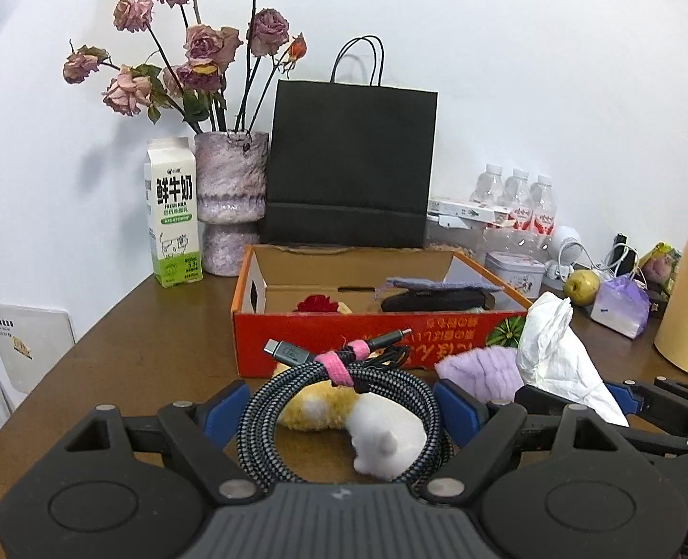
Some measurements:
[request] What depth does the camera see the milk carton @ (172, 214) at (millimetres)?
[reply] 493
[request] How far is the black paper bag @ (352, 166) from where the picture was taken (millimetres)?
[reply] 531
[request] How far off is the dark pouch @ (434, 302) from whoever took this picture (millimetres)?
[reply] 381
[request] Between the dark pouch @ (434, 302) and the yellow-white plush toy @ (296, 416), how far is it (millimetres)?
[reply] 205
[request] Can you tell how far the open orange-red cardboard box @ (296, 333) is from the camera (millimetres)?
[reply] 312
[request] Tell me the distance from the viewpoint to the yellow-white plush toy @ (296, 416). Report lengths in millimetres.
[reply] 245
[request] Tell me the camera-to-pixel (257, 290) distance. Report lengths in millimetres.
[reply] 446
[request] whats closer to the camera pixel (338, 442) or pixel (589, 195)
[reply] pixel (338, 442)
